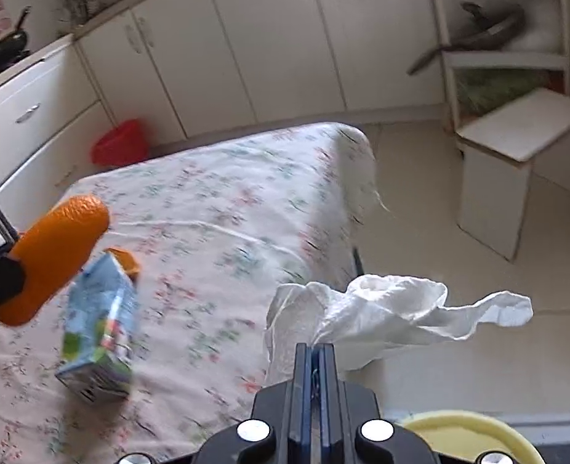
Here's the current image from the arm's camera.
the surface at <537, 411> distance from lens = 0.462 meters.
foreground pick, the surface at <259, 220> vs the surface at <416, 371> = The surface at <259, 220>.
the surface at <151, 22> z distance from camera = 1.254 meters.
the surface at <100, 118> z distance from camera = 1.557 meters.
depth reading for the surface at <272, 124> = 1.448 meters.
